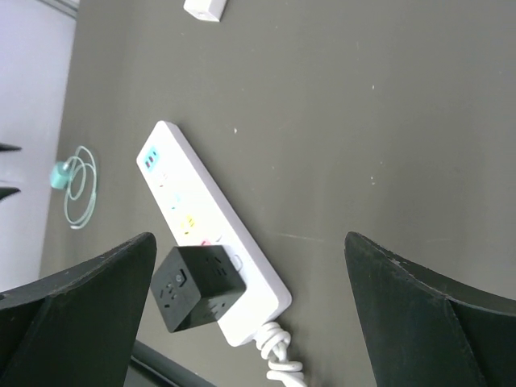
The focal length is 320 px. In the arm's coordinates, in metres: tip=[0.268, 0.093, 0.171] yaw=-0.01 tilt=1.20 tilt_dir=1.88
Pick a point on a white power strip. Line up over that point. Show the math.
White power strip: at (199, 215)
Going straight down, the gripper lands at: (367, 250)
Offset right in the image ~ -0.180 m
Offset up in the image ~ 0.042 m
Image right, in the arm's axes = (cos(yaw), sin(yaw)) = (cos(-0.01), sin(-0.01)) = (1.000, -0.010)
Image up, in the arm's axes = (-sin(yaw), cos(yaw)) = (0.010, 1.000)
Move = offset right * image right + offset up * image up = -0.180 * (1.000, -0.010) + 0.042 * (0.010, 1.000) = (-0.180, 0.044) m
New position = tip + move = (0.268, 0.093) + (-0.180, 0.044) = (0.088, 0.137) m
Distance to move = sqrt((-0.180)**2 + 0.044**2) = 0.185 m
Already lined up (within 0.02 m)? 0.185 >= 0.02, so no
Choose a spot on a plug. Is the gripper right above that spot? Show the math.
Plug: at (196, 285)
Going straight down, the gripper lands at: (367, 250)
Offset right in the image ~ -0.120 m
Offset up in the image ~ -0.030 m
Image right, in the arm's axes = (cos(yaw), sin(yaw)) = (cos(-0.01), sin(-0.01)) = (1.000, -0.010)
Image up, in the arm's axes = (-sin(yaw), cos(yaw)) = (0.010, 1.000)
Move = offset right * image right + offset up * image up = -0.120 * (1.000, -0.010) + (-0.030) * (0.010, 1.000) = (-0.120, -0.029) m
New position = tip + move = (0.268, 0.093) + (-0.120, -0.029) = (0.148, 0.064) m
Distance to move = sqrt((-0.120)**2 + (-0.029)**2) = 0.123 m
Lined up (within 0.02 m)? 0.123 >= 0.02, so no
